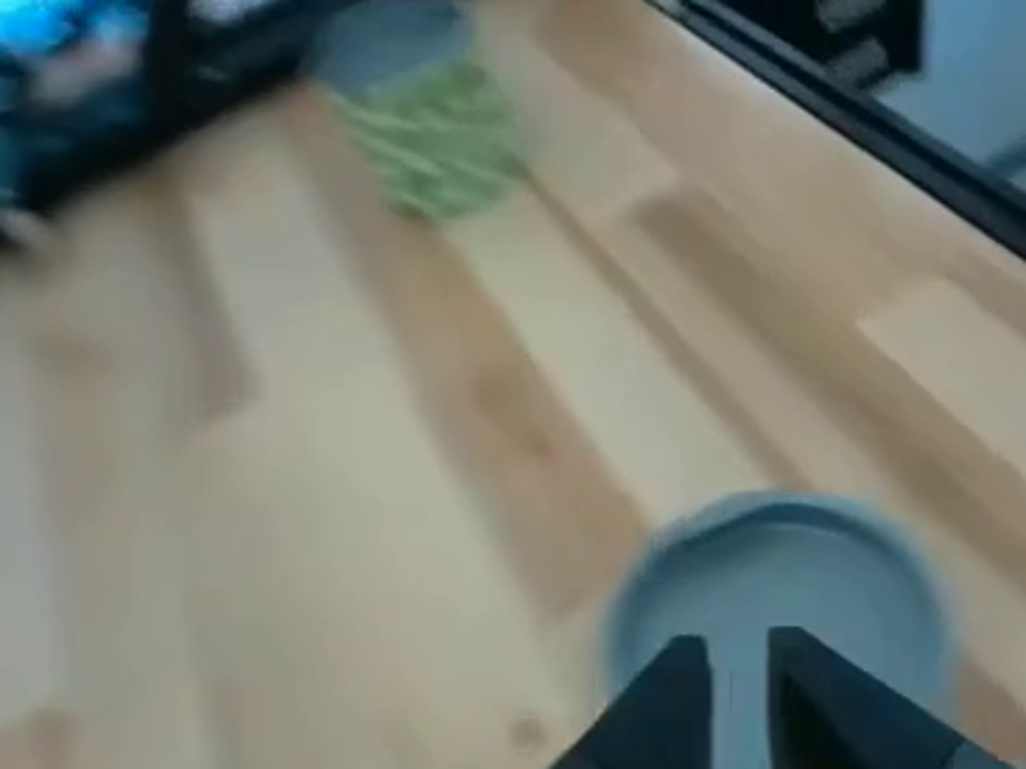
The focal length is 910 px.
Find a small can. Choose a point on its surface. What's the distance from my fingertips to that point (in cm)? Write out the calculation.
Where the fingertips would meet: pixel (732, 669), depth ≈ 11.0 cm
Small can: pixel (426, 110), depth ≈ 33.0 cm
Ahead = object depth - fingertip depth = 33.0 - 11.0 = 22.0 cm
Right of the fingertips ≈ -9.2 cm
Down from the fingertips ≈ -16.6 cm
Distance = sqrt(ahead^2 + right^2 + down^2) = sqrt(22.0^2 + (-9.2)^2 + (-16.6)^2) = 29.1 cm
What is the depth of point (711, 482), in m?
0.26
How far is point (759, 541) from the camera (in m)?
0.22
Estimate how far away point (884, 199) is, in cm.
30.9
